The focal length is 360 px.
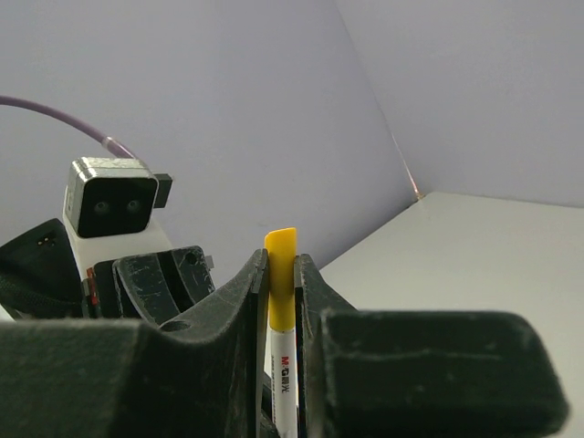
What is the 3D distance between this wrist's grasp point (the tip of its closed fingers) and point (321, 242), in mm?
709

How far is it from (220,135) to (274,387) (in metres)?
0.64

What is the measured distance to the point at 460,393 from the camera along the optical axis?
3.0 cm

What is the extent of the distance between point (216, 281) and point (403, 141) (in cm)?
54.1

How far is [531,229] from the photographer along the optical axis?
57.8 centimetres

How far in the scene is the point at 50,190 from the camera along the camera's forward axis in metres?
0.63

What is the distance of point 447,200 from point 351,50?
0.40m

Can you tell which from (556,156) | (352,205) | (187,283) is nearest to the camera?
(187,283)

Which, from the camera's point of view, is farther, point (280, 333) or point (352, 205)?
point (352, 205)

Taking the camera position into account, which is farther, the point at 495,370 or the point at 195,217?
the point at 195,217

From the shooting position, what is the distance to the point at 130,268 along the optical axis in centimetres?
19.1

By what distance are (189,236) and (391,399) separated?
2.454 feet

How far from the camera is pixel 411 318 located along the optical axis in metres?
0.03

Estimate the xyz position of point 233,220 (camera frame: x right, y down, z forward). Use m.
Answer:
(-0.141, 0.008, 0.769)

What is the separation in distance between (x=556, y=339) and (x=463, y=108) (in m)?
0.42

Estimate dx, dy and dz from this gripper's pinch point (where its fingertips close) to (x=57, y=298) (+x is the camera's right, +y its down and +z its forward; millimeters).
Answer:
(-156, 37, 84)

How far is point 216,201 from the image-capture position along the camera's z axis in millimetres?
749

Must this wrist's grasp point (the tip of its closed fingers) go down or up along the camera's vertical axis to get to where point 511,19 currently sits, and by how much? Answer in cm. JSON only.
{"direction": "up", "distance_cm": 29.2}

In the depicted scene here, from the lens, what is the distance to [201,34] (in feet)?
2.24

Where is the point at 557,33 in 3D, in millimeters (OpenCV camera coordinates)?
(335, -237, 460)

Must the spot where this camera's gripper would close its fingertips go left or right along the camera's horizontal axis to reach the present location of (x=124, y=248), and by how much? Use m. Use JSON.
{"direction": "left", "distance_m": 0.101}

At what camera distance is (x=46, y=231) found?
24.0 cm

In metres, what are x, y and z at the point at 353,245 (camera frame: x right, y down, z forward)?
(0.135, 0.071, 0.891)

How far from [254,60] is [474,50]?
1.340 ft

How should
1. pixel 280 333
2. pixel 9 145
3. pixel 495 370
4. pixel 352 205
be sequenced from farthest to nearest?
pixel 352 205, pixel 9 145, pixel 280 333, pixel 495 370

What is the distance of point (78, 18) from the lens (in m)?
0.61

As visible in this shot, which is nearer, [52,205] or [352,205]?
[52,205]
